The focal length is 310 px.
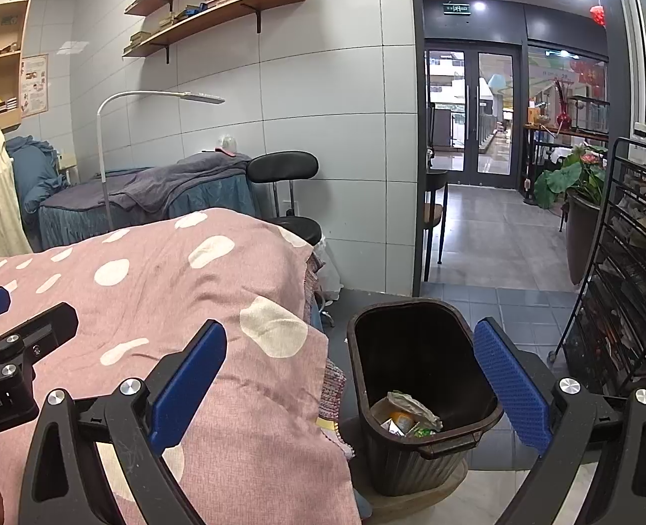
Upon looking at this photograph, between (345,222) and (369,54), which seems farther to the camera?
(345,222)

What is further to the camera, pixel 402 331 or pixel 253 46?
pixel 253 46

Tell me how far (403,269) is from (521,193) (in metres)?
3.220

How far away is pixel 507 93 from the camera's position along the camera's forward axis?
10.268ft

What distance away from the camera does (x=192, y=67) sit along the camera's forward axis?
1.350 m

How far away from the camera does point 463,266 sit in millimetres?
1994

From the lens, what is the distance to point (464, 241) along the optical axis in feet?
7.745

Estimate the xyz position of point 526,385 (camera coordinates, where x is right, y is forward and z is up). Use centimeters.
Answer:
(5.6, 6.9, -3.7)

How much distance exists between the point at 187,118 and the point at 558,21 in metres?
4.643

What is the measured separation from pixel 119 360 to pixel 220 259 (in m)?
0.182

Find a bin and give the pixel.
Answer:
(415,394)

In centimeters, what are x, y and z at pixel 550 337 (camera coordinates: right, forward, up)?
(97.8, 105.6, -35.5)

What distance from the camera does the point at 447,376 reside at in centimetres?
56.1

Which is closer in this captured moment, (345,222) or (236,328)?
(236,328)

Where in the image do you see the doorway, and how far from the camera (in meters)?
(470,108), 3.440 meters

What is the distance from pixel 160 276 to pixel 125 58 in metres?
2.150

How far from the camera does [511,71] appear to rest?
2.958m

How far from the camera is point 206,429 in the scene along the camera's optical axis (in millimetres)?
168

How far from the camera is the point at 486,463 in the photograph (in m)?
0.665
